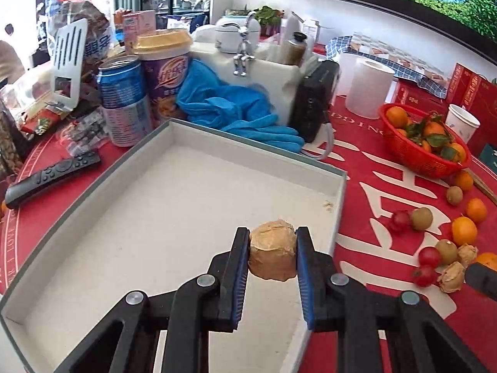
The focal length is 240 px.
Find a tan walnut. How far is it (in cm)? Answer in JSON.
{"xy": [273, 256], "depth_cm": 10.2}
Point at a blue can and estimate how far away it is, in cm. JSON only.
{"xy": [122, 101], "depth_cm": 23.0}
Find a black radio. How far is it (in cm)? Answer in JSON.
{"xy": [314, 101], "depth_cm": 27.8}
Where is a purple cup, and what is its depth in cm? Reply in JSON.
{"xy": [166, 74], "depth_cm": 26.3}
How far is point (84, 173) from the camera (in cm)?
22.9
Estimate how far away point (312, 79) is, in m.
0.273
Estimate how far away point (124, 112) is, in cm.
23.9
